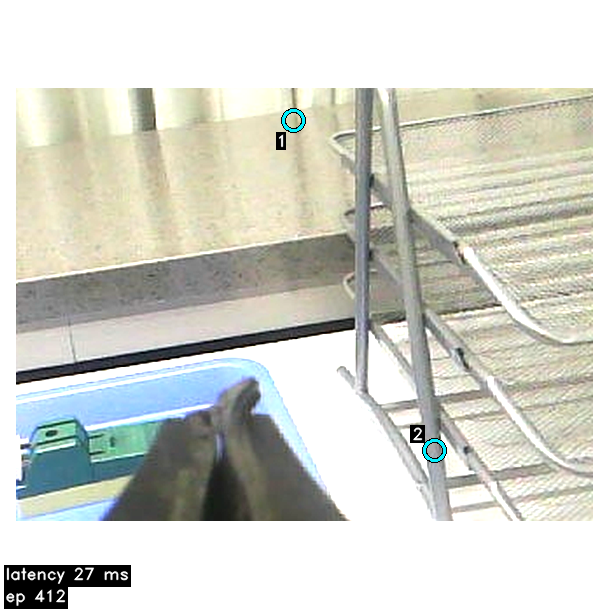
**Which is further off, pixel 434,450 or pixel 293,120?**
pixel 293,120

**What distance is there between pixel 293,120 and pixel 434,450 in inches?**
about 31.3 in

